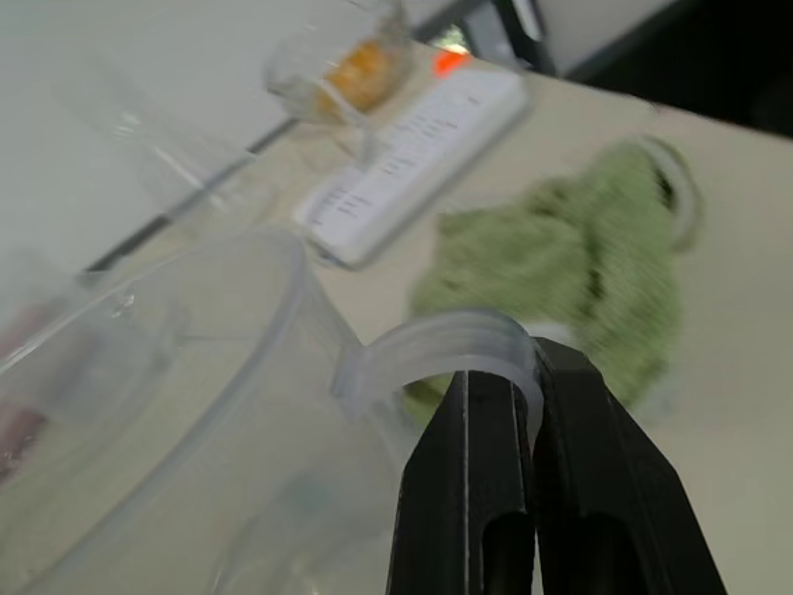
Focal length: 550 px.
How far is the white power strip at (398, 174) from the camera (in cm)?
39.7
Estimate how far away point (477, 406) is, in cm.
7.2
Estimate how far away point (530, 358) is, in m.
0.08
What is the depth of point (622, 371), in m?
0.20
